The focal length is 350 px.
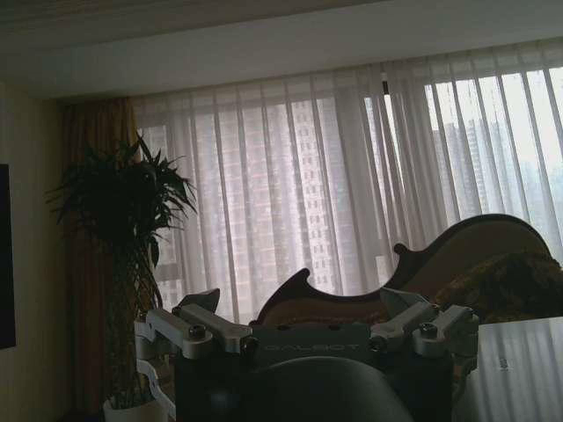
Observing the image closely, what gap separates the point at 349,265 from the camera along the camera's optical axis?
253.6 cm

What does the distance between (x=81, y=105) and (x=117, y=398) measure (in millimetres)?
2064

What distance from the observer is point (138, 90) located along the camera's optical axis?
8.224 feet

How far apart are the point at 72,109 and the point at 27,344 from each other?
1.66 m

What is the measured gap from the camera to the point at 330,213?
2582 millimetres

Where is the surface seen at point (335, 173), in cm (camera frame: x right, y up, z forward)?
(39.9, 31.2, 261.2)

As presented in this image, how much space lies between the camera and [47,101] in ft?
7.99

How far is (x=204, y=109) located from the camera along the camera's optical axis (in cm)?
270.4

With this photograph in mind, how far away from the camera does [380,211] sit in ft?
8.44

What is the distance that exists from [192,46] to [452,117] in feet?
6.38

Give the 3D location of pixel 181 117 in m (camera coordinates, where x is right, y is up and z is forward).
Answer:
(-0.792, 0.767, 2.714)

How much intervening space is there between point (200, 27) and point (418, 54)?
155.9 centimetres

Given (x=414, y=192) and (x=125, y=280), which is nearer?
(x=125, y=280)

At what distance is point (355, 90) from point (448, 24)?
0.75 metres

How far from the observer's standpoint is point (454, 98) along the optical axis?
264.7cm

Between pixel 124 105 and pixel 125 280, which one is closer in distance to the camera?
pixel 125 280

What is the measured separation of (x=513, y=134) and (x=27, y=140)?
11.207 feet

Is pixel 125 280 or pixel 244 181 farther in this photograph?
pixel 244 181

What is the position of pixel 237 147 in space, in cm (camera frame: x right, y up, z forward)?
(-34.9, 52.0, 266.2)

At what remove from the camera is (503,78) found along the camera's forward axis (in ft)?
8.62

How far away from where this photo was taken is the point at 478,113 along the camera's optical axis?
8.602 ft
